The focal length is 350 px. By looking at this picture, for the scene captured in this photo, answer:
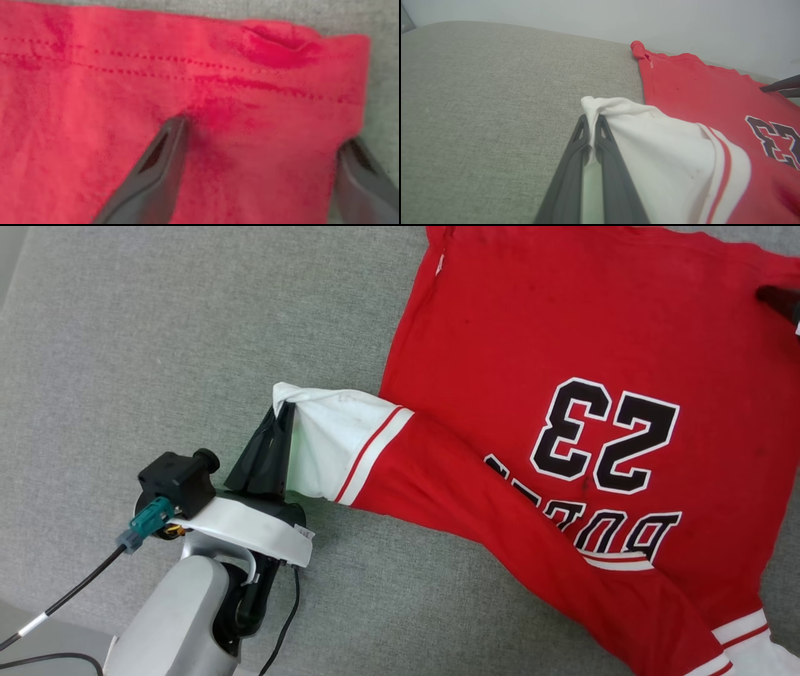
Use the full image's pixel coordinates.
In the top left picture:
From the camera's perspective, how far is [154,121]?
107 mm

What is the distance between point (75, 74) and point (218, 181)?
5.7 centimetres

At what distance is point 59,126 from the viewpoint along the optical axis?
0.119 meters

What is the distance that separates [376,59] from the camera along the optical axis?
0.089 meters

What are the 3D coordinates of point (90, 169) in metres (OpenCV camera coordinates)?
(-0.034, 0.018, 0.114)

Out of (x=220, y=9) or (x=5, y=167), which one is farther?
(x=5, y=167)

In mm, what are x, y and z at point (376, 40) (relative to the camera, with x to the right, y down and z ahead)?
(48, -20, 89)

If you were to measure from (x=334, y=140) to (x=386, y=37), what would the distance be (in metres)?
0.031

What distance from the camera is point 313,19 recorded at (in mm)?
95

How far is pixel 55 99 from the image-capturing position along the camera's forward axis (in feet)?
0.393

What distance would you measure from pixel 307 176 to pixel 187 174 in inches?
1.36

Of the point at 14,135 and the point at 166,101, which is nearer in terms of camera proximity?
the point at 166,101

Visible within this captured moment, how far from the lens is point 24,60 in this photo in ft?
0.411

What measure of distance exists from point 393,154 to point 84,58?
0.097 metres

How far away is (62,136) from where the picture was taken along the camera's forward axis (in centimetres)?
11.8

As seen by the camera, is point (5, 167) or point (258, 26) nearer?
point (258, 26)

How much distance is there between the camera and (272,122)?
9.4 centimetres
